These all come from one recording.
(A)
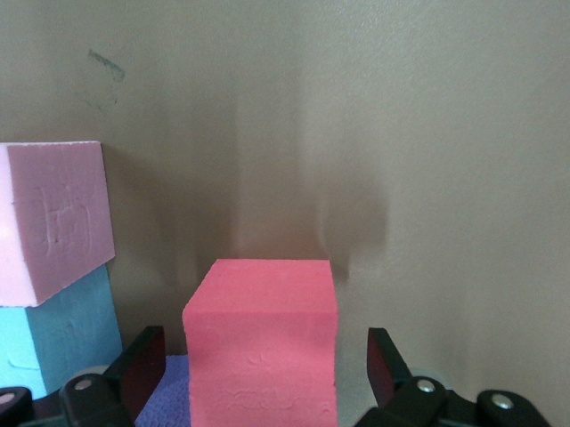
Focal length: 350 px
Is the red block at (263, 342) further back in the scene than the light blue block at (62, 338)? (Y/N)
N

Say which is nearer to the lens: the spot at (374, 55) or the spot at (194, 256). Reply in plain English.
Of the spot at (374, 55) and the spot at (194, 256), the lower depth value goes to the spot at (374, 55).

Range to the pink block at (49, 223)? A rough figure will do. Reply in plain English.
From the lens, the pink block at (49, 223) is about 0.14 meters away.

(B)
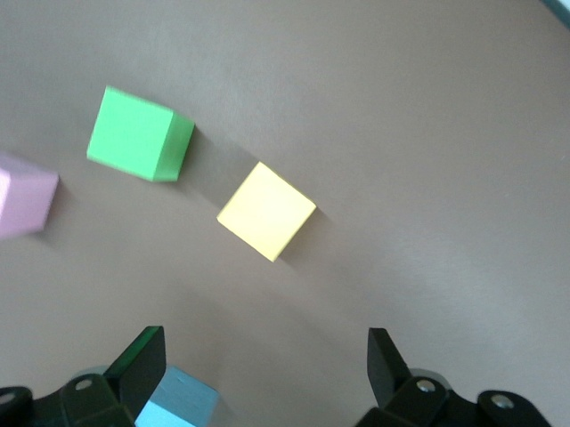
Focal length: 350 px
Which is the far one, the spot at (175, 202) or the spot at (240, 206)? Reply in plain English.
Given the spot at (175, 202) and the spot at (240, 206), the farther one from the lens is the spot at (175, 202).

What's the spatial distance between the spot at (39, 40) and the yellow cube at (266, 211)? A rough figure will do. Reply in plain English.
The direct distance between the spot at (39, 40) and the yellow cube at (266, 211) works out to 0.29 meters.

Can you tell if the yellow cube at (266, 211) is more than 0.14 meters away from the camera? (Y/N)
Y

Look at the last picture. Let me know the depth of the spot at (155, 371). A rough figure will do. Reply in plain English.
The z-distance from the camera to the spot at (155, 371) is 0.14 meters.

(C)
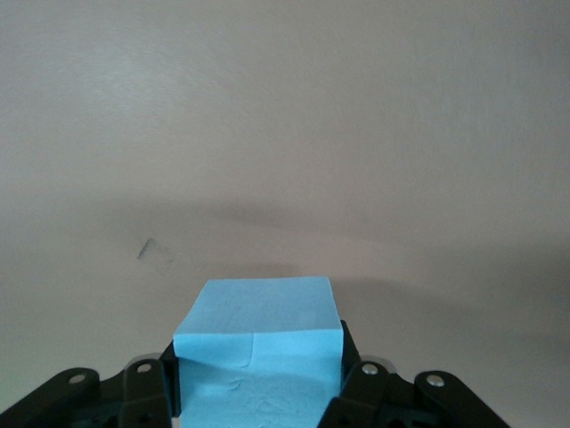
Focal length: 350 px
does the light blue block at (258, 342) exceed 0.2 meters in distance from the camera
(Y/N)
N

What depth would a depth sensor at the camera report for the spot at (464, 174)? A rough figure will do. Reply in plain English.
The image puts the spot at (464, 174) at a depth of 0.20 meters.

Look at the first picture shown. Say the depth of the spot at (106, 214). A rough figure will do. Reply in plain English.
The spot at (106, 214) appears at a camera distance of 0.18 meters.

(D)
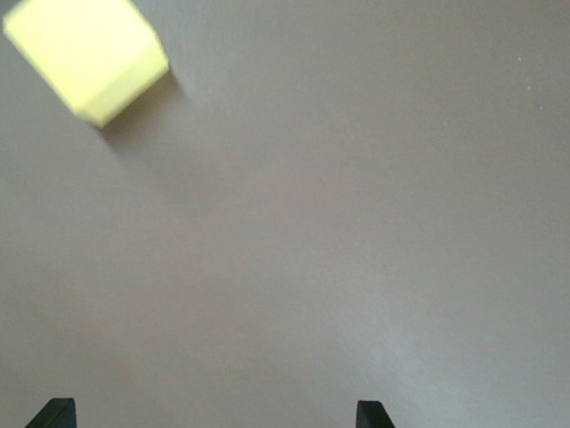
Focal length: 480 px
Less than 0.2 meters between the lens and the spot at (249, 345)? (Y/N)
N

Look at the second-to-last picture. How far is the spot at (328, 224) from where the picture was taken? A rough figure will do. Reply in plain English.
In camera coordinates, the spot at (328, 224) has a depth of 0.22 meters.

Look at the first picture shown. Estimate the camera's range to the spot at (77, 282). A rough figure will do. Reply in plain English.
Seen from the camera, the spot at (77, 282) lies at a depth of 0.17 meters.

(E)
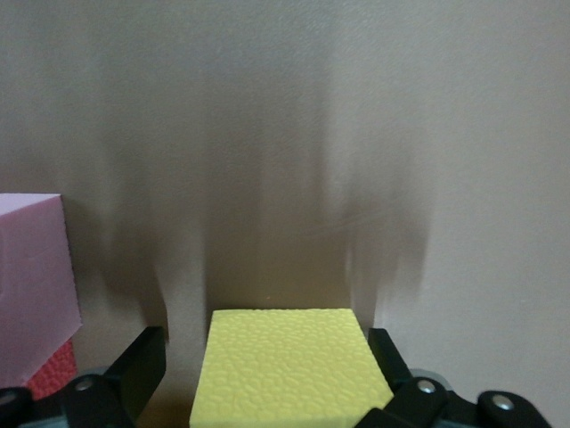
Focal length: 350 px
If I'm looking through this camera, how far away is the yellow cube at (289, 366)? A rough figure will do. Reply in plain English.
The yellow cube at (289, 366) appears at a camera distance of 0.12 meters.

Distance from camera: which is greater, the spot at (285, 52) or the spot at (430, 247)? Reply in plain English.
Checking the spot at (285, 52) against the spot at (430, 247), the farther from the camera turns out to be the spot at (430, 247).

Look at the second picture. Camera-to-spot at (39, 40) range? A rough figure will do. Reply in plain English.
The distance between the lens and the spot at (39, 40) is 0.34 meters.

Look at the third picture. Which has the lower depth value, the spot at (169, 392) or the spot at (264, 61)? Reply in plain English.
Of the spot at (169, 392) and the spot at (264, 61), the shallower in depth is the spot at (169, 392).

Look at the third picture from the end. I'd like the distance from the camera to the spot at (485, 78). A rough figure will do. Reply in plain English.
The depth of the spot at (485, 78) is 0.19 meters.

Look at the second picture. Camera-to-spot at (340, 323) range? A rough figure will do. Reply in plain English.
Looking through the camera, the spot at (340, 323) is about 0.37 meters away.

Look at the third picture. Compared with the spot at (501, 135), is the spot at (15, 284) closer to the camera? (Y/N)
N

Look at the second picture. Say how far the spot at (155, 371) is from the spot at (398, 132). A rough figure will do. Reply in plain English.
Between the spot at (155, 371) and the spot at (398, 132), the distance is 0.30 meters.

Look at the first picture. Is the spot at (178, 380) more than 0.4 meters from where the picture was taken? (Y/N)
N

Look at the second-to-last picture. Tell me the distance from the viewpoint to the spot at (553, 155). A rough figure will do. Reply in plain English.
From the look of it, the spot at (553, 155) is 0.36 meters from the camera.

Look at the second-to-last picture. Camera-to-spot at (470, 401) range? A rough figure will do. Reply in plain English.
Seen from the camera, the spot at (470, 401) lies at a depth of 0.37 meters.

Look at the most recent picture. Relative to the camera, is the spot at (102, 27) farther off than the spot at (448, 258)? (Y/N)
N

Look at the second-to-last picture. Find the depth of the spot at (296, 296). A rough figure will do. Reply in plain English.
The depth of the spot at (296, 296) is 0.35 meters.

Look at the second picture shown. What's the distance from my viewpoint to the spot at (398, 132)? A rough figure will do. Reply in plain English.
The distance between the lens and the spot at (398, 132) is 0.34 meters.

